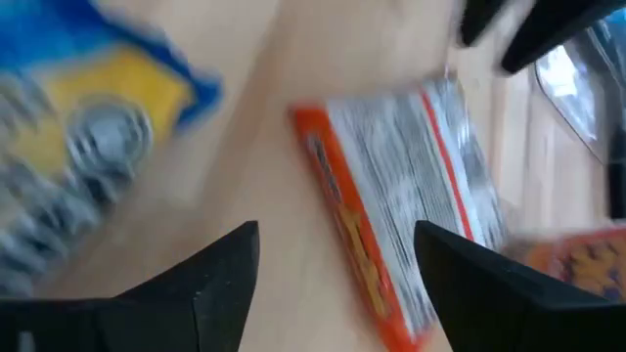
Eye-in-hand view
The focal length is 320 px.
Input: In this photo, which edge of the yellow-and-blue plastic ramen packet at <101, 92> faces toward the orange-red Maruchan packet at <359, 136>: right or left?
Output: right
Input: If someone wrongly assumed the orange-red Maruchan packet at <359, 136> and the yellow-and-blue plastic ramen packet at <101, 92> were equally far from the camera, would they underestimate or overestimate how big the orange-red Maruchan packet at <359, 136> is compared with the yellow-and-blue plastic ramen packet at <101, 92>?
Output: underestimate
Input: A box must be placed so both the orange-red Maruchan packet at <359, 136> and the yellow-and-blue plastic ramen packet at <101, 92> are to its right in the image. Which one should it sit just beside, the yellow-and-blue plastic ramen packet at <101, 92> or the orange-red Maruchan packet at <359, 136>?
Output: the yellow-and-blue plastic ramen packet
